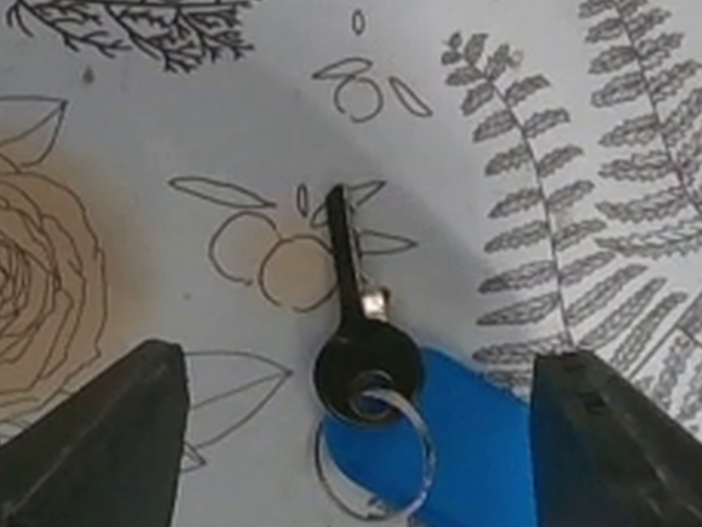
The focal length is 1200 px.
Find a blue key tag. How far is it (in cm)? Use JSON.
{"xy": [479, 504], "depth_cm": 16.4}
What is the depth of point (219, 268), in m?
0.157
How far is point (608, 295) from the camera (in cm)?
16.3
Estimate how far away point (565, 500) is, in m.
0.128
